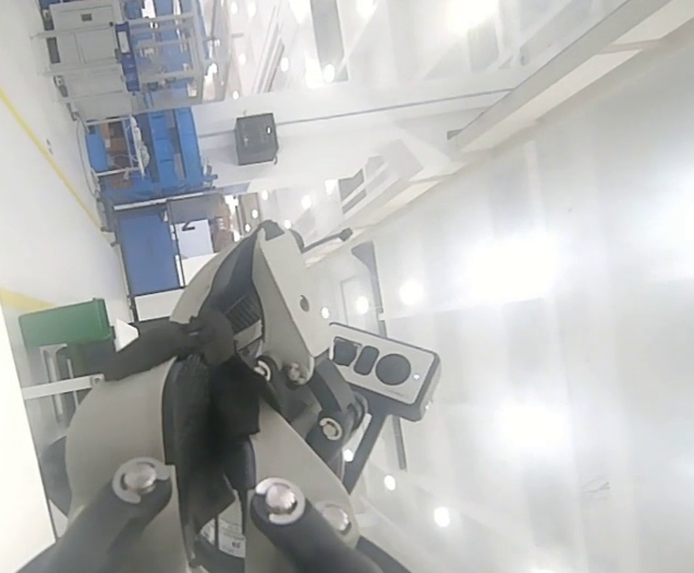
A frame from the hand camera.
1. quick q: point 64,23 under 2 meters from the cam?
No
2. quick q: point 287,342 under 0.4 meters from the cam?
Yes
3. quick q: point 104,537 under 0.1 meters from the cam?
Yes
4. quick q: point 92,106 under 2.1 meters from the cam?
No
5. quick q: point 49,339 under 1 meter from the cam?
No
